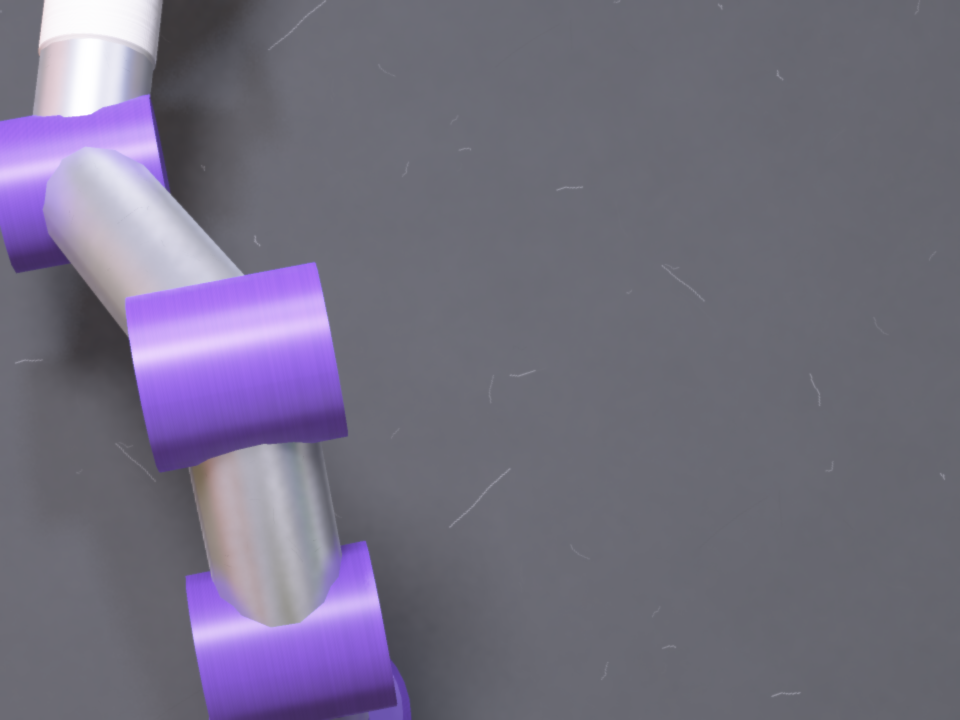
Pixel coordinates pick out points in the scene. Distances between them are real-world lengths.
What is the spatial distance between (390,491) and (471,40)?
296 millimetres

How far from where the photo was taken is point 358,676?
1170mm

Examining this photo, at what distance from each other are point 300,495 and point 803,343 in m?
0.40

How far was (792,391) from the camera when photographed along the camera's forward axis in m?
1.43

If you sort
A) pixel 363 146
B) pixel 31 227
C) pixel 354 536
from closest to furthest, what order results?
pixel 31 227 → pixel 354 536 → pixel 363 146

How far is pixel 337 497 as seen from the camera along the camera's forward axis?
140.0 cm

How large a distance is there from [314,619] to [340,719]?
94 millimetres

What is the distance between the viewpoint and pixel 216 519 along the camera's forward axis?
45.25 inches

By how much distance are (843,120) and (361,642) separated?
508 millimetres

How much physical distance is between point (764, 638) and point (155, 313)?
1.381 ft

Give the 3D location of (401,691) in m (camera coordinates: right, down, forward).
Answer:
(-0.041, 0.172, 1.316)

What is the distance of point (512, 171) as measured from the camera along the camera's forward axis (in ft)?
4.88

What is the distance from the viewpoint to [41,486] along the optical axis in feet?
4.61

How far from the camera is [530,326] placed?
1443mm

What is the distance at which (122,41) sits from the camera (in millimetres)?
1340

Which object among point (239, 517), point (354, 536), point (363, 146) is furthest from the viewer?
point (363, 146)

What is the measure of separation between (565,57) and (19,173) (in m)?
0.37

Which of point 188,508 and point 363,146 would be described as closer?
point 188,508

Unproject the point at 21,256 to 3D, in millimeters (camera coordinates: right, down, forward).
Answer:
(-239, -54, 1318)

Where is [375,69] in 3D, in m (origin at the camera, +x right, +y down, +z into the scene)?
(-0.063, -0.174, 1.517)

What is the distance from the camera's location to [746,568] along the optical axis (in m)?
1.38

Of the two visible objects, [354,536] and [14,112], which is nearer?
[354,536]
